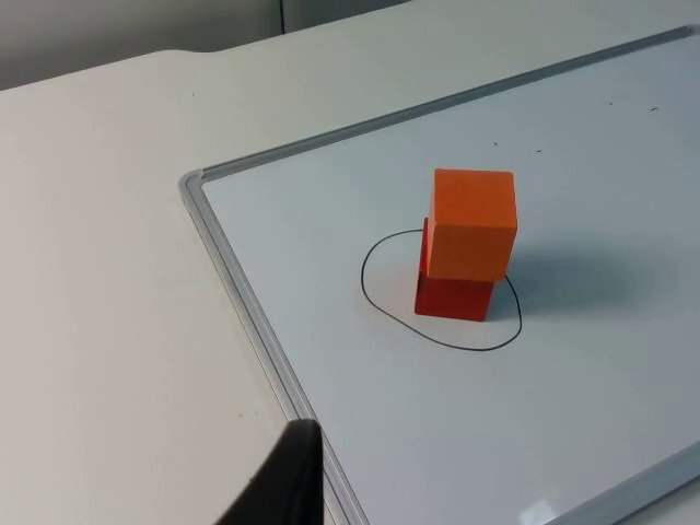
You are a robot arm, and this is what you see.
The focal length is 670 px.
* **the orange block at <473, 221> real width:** 5 centimetres
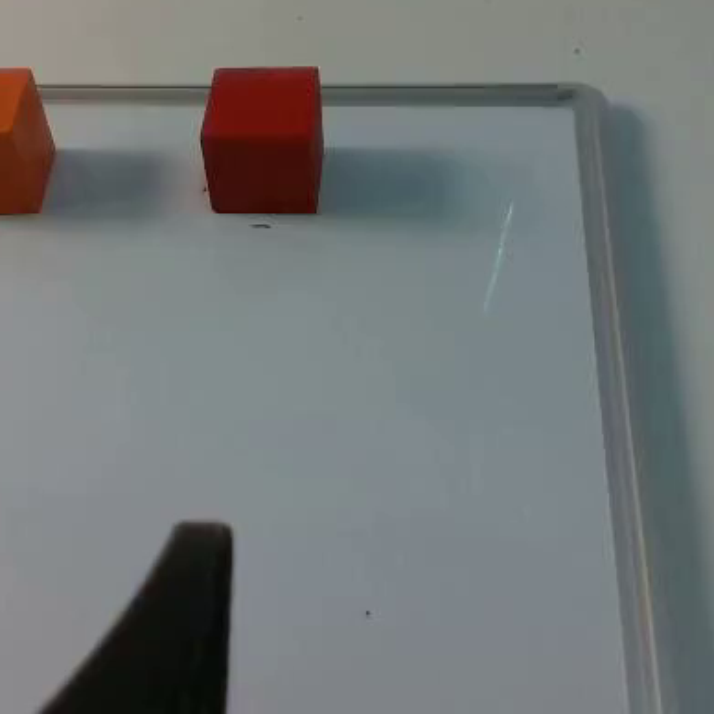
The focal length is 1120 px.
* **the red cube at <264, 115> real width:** 5 centimetres
